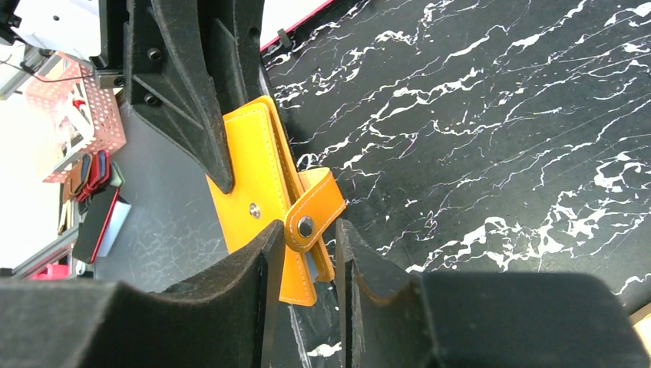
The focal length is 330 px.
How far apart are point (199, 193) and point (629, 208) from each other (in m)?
0.591

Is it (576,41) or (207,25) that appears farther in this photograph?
(576,41)

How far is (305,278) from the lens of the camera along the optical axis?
164 millimetres

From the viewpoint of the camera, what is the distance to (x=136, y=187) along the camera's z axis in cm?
69.3

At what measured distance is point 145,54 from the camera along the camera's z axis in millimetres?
171

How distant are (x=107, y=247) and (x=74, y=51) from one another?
41.6 cm

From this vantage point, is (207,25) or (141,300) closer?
(141,300)

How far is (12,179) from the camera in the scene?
5.349 feet

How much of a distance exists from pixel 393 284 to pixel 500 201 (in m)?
0.344

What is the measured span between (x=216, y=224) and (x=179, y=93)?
0.405 metres

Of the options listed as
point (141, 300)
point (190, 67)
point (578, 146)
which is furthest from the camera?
point (578, 146)

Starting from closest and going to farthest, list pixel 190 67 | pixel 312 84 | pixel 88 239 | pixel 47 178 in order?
pixel 190 67 → pixel 312 84 → pixel 88 239 → pixel 47 178

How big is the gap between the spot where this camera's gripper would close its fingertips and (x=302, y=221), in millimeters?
12

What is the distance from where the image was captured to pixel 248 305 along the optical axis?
3.02 inches

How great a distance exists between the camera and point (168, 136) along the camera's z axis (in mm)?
192

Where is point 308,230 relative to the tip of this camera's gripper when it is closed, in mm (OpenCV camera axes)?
(-1, 3, 14)

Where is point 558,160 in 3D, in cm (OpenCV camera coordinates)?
(25.0, -2.9, 35.4)

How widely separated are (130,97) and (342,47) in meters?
0.415

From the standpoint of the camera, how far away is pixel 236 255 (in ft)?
0.322

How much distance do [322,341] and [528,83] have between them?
40.2cm

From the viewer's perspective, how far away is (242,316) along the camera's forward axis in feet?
0.233

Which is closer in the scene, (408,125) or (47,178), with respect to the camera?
(408,125)

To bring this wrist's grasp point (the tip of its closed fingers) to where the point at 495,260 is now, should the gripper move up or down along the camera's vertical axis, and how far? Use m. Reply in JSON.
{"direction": "down", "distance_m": 0.061}

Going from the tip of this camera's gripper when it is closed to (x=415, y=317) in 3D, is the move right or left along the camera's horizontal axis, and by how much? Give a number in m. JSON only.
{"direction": "right", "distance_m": 0.018}

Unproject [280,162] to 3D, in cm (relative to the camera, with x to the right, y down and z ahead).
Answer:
(-2.2, -1.2, 15.8)

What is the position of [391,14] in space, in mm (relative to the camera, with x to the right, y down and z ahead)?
(101, -267, 512)

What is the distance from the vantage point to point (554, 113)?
14.52 inches
